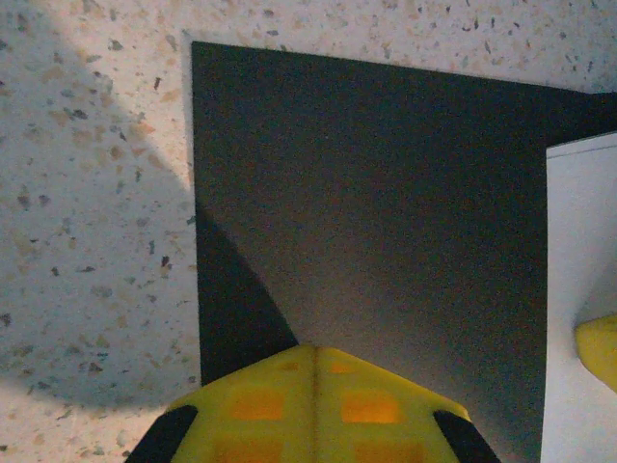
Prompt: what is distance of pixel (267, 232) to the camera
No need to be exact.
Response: 9cm

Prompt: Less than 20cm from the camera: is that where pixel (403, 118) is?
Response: Yes

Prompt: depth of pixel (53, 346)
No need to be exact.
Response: 7cm

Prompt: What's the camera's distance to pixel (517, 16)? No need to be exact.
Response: 11cm

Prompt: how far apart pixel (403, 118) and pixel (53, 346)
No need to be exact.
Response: 10cm

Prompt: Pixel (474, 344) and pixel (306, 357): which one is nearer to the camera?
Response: Pixel (306, 357)

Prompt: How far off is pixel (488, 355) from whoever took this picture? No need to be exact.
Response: 11cm

